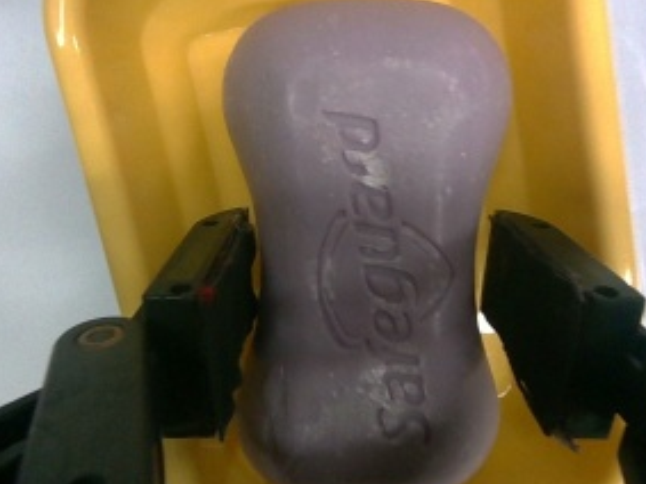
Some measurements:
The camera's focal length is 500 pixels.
Measured from the camera, the point at 361,302 is 75 mm away.
The distance from the camera to the yellow dish at 103,97 comes out to 81 mm.
The nearer to the camera, of the point at 487,430 and the point at 628,124, is the point at 487,430.
Measured point to point, the yellow dish at 103,97 and the point at 487,430 are 83 mm apart.
The camera depth at the point at 270,464 is 79 mm.
